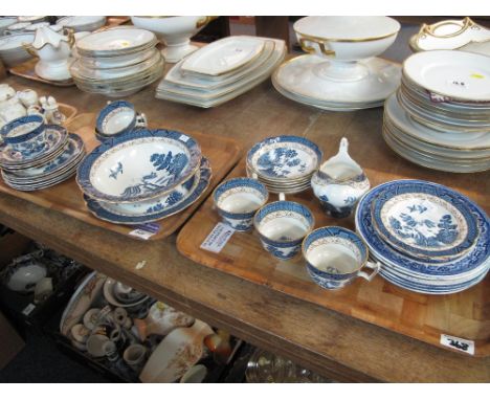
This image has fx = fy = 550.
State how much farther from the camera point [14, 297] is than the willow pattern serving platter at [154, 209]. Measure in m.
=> 0.56 m
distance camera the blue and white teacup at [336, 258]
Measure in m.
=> 0.86 m
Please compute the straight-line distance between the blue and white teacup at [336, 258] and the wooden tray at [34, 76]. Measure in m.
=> 1.04 m
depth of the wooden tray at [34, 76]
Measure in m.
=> 1.49 m
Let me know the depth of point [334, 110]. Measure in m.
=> 1.22 m
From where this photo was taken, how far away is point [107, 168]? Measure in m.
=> 1.00 m
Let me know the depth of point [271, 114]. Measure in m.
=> 1.25 m
